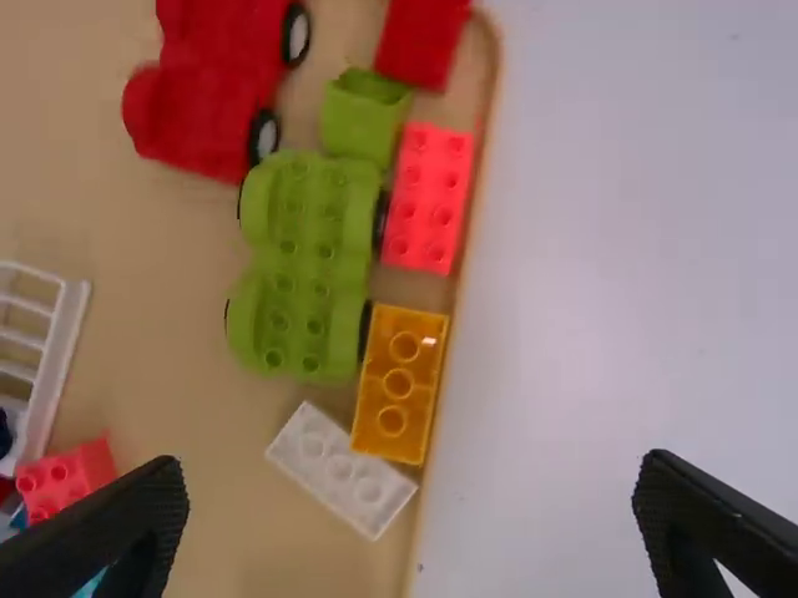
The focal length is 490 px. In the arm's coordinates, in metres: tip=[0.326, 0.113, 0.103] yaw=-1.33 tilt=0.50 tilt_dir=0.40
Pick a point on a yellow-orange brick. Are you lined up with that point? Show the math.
Yellow-orange brick: pixel (399, 380)
Where the gripper would land: (434, 397)
Gap right in the picture: about -0.015 m
Gap up in the picture: about 0.007 m
Picture right, in the arm's axes = (cos(yaw), sin(yaw)) = (cos(-1.33), sin(-1.33)) = (0.238, -0.971)
Picture up, in the arm's axes = (-sin(yaw), cos(yaw)) = (0.971, 0.238)
Move = gap right * picture right + gap up * picture up = -0.015 * (0.238, -0.971) + 0.007 * (0.971, 0.238) = (0.003, 0.016) m
New position = tip + move = (0.326, 0.113) + (0.003, 0.016) = (0.329, 0.129) m
Length of the move = sqrt(0.003^2 + 0.016^2) = 0.016 m
Lined up (within 0.02 m)? 0.016 < 0.02, so yes
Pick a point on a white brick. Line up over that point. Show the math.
White brick: pixel (339, 467)
Where the gripper would land: (434, 397)
Gap right in the picture: about -0.044 m
Gap up in the picture: about -0.035 m
Picture right, in the arm's axes = (cos(yaw), sin(yaw)) = (cos(-1.33), sin(-1.33)) = (0.238, -0.971)
Picture up, in the arm's axes = (-sin(yaw), cos(yaw)) = (0.971, 0.238)
Move = gap right * picture right + gap up * picture up = -0.044 * (0.238, -0.971) + (-0.035) * (0.971, 0.238) = (-0.044, 0.034) m
New position = tip + move = (0.326, 0.113) + (-0.044, 0.034) = (0.282, 0.147) m
Length of the move = sqrt((-0.044)^2 + 0.034^2) = 0.056 m
Lined up before the move (within 0.02 m)? 0.056 >= 0.02, so no
